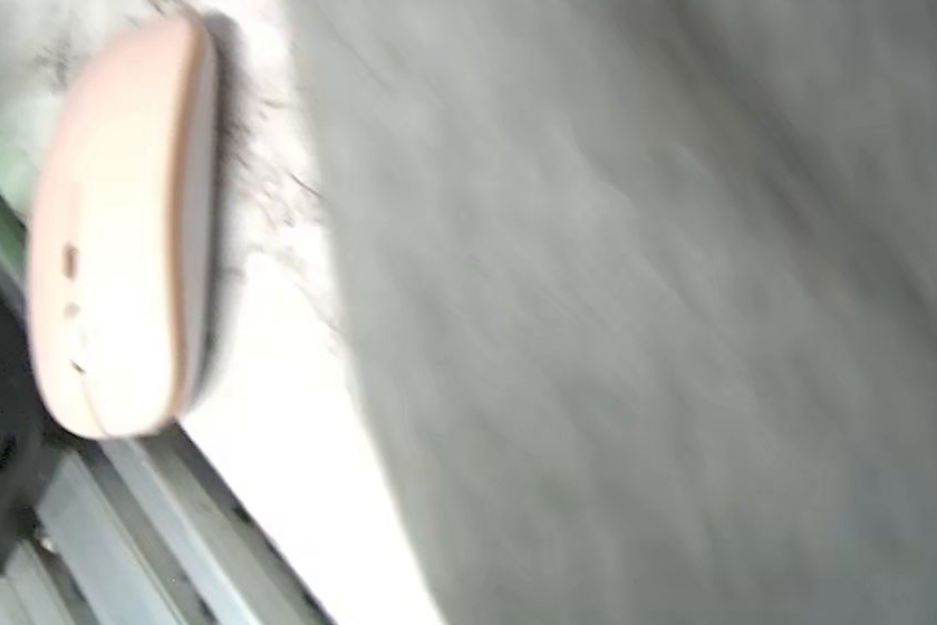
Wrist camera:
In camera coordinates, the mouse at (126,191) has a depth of 20.0 cm.
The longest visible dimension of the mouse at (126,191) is 10.6 cm.
